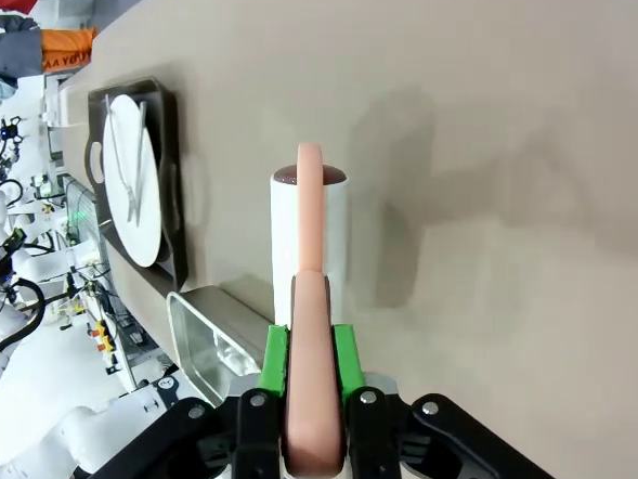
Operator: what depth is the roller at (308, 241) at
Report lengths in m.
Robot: ~0.184m.
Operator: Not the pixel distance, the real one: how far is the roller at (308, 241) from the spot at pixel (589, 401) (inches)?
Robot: ~7.1in.
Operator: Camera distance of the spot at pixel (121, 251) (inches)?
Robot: ~24.7in.
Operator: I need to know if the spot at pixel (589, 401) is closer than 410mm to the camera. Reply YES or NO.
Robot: YES.
